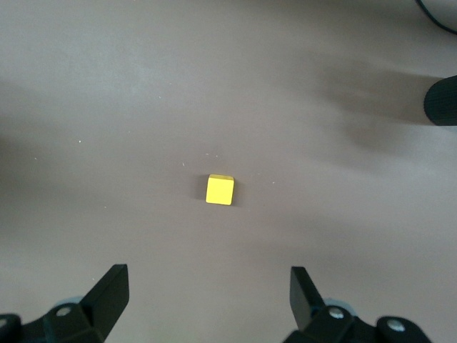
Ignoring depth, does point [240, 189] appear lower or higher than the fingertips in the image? higher
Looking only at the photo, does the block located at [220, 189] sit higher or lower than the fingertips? higher
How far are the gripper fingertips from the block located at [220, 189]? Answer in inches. 14.5 inches
